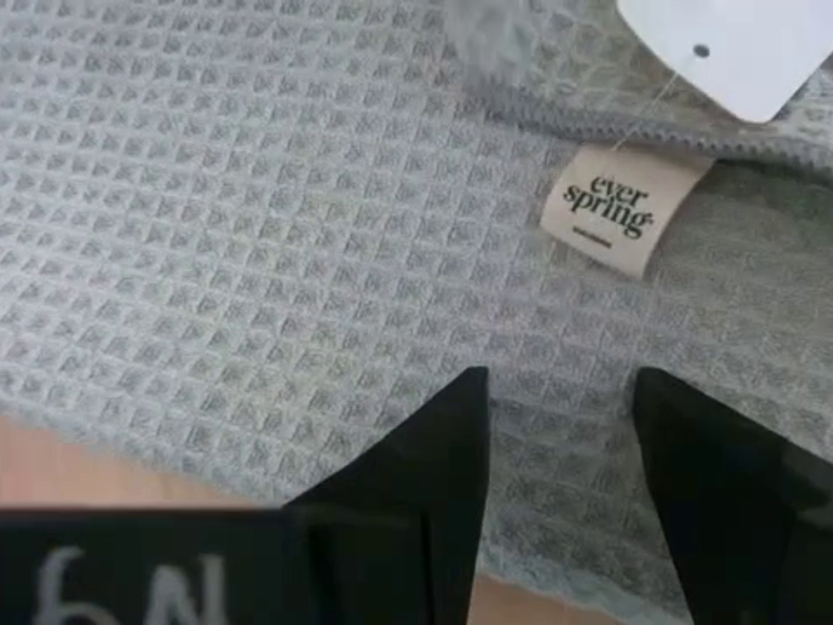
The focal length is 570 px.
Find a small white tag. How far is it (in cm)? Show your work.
Location: (620, 190)
Opposite edges: (584, 253), (645, 153)
Apparent span = sqrt((645 - 584)^2 + (253 - 153)^2) = 117 px
Physical span: about 2.2 cm
Depth = focal length * physical span / apparent span = 570 * 2.2 / 117 = 10.7 cm
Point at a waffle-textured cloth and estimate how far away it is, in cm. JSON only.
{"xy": [250, 172], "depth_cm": 12.8}
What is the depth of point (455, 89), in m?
0.12
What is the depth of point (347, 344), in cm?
11.8
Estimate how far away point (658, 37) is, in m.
0.10
